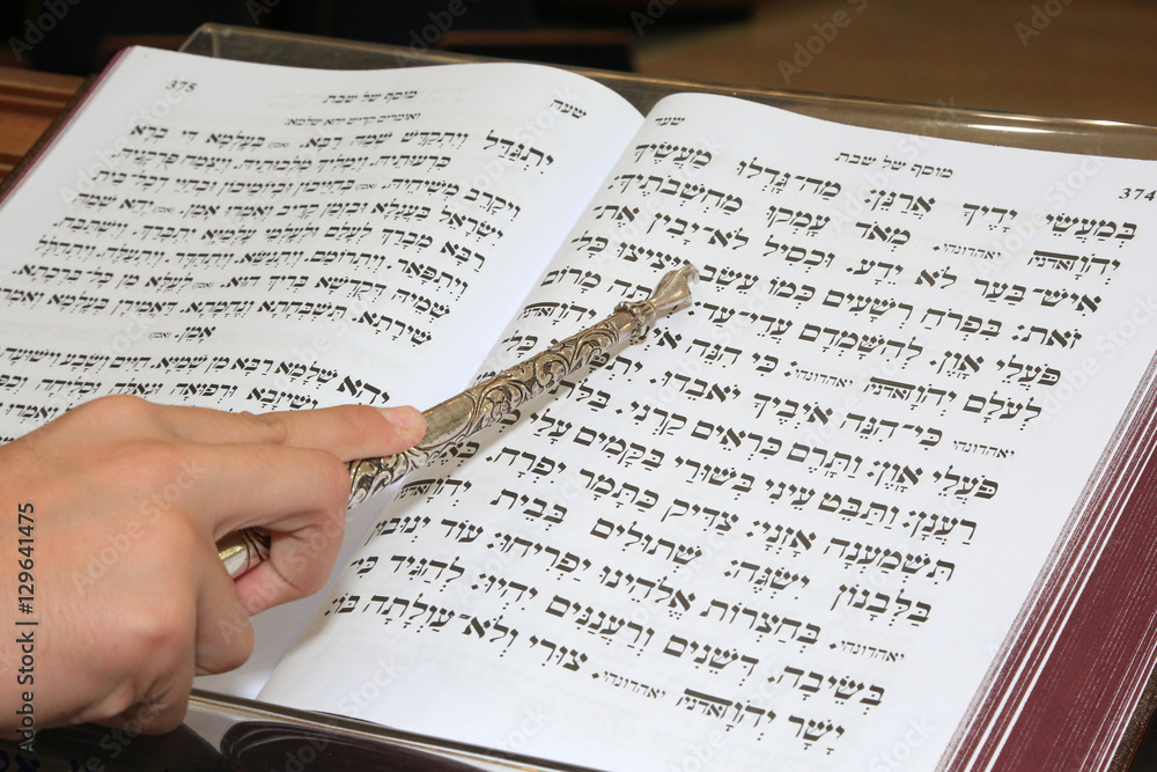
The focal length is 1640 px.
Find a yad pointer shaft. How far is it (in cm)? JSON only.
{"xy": [488, 405], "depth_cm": 48.9}
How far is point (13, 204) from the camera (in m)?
0.603
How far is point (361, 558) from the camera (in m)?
0.484
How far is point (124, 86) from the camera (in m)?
0.654
